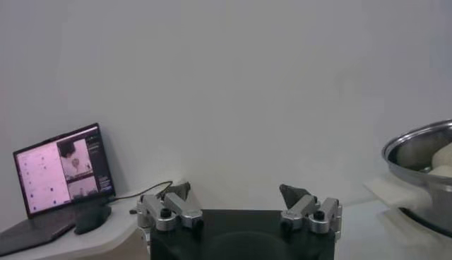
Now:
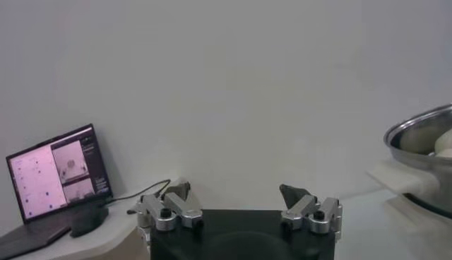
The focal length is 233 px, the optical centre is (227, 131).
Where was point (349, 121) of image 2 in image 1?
[350, 131]
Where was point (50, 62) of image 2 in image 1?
[59, 61]
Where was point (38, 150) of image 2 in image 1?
[44, 147]
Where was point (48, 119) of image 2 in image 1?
[55, 116]
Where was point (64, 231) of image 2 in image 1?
[68, 227]
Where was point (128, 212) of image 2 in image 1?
[130, 211]
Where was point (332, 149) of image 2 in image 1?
[332, 157]
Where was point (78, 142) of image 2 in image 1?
[83, 140]
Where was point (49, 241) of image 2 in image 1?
[54, 237]
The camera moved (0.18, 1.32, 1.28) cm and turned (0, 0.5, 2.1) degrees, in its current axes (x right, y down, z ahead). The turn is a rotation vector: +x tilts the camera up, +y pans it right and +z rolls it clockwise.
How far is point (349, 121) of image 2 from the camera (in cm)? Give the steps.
Same point in image 1: (350, 131)
Lens distortion: small
Without the rotation = (350, 131) rotated by (0, -0.5, -2.1) degrees = (347, 127)
Disparity in y = 127 - 121 = 6 px, too small to triangulate
Depth ≈ 62.9 cm
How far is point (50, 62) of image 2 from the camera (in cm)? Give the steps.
Same point in image 1: (59, 61)
Lens distortion: small
Without the rotation = (59, 61) rotated by (0, -0.5, -2.1) degrees = (53, 67)
Disparity in y = 67 - 62 = 5 px, too small to triangulate
Depth ≈ 78.1 cm
